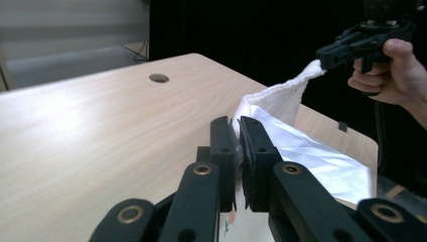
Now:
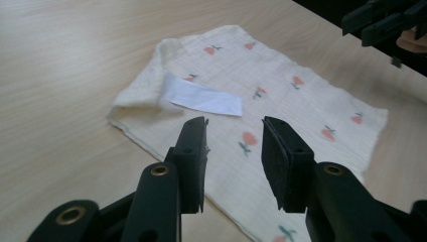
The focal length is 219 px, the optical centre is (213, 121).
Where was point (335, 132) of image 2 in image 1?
hidden
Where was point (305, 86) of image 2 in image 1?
hidden
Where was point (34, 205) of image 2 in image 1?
out of view
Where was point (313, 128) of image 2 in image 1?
hidden
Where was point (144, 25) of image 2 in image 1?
[124, 124]
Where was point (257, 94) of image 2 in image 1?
hidden
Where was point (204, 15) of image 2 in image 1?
[176, 106]
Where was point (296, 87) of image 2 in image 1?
hidden
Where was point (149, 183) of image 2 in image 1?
on the gripper
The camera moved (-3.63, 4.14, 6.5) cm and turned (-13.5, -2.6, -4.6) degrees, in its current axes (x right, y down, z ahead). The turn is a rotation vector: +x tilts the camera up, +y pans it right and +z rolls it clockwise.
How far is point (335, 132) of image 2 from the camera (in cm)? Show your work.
Same point in image 1: hidden, so can't triangulate
Depth by eye ≈ 27.1 cm
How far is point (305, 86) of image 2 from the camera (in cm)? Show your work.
Same point in image 1: hidden, so can't triangulate
Depth by eye ≈ 32.3 cm
